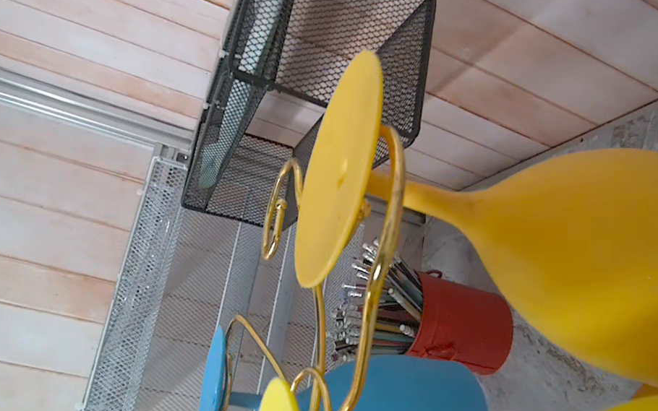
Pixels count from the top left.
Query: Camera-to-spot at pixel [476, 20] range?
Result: 44.0 cm.
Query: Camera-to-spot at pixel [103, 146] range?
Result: 69.9 cm.
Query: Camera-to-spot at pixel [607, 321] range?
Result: 16.6 cm.
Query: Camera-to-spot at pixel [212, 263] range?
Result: 71.3 cm.
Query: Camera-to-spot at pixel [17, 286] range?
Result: 62.7 cm.
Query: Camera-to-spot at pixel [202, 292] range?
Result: 70.0 cm.
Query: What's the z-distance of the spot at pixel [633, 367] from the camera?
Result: 17.3 cm.
